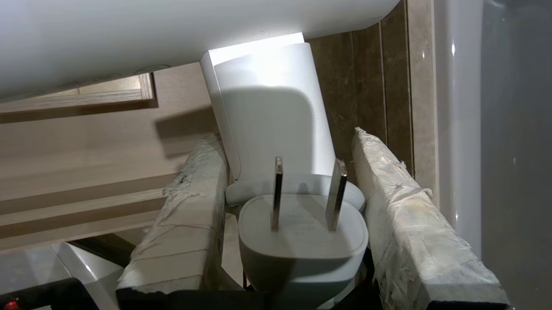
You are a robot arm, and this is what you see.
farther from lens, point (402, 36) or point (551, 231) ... point (551, 231)
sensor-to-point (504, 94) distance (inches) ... 20
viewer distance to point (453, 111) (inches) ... 19
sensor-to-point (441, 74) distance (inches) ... 18
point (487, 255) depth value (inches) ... 20
